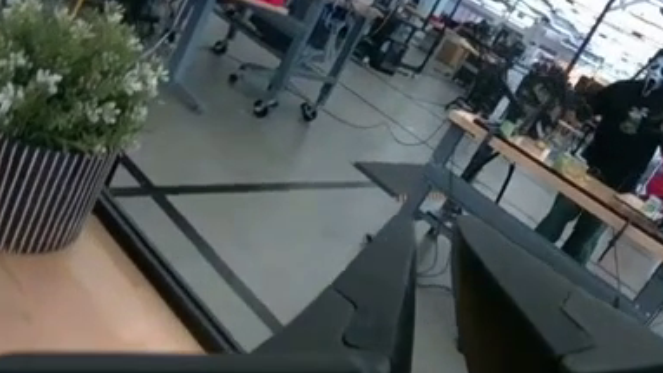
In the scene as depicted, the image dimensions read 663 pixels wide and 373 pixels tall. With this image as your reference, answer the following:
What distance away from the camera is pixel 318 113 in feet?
15.57

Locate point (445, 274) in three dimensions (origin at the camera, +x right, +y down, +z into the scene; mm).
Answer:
(671, 511, 3257)

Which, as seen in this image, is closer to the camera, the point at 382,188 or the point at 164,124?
the point at 164,124

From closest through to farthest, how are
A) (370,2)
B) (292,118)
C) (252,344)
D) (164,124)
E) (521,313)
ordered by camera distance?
1. (521,313)
2. (252,344)
3. (164,124)
4. (370,2)
5. (292,118)

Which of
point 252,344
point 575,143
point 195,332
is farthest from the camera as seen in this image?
point 575,143

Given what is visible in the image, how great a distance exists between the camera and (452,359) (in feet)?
8.39

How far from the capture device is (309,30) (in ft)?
11.91

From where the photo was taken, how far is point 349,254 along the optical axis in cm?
286.3

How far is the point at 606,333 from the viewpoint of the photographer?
0.196ft

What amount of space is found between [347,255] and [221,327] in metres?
2.30

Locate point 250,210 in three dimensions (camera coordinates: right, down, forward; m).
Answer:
(-0.388, 0.113, 2.795)

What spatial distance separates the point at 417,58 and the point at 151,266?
519.1cm

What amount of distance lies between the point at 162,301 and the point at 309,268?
2.02 metres

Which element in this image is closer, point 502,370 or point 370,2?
point 502,370

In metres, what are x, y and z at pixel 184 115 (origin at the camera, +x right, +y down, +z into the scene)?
(-0.884, -0.440, 3.442)

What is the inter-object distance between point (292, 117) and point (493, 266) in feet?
14.22

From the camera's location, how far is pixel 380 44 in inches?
218.48

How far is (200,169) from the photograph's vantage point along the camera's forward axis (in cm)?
293.3

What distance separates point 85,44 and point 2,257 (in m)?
0.21

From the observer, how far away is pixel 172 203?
2528 millimetres

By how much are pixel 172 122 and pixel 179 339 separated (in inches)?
114.42

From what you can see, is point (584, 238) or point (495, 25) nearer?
point (584, 238)

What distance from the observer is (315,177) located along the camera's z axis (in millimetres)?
3527
